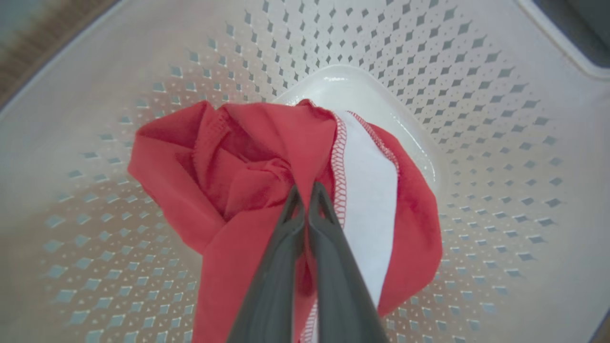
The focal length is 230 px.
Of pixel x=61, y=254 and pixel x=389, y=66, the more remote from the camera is pixel x=389, y=66.
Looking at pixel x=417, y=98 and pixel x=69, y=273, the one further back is pixel x=417, y=98.
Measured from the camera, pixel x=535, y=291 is 11 cm away.
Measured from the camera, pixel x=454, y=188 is 19 cm away.
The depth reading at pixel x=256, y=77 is 19 cm.
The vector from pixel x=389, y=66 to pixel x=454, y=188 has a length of 11 cm.
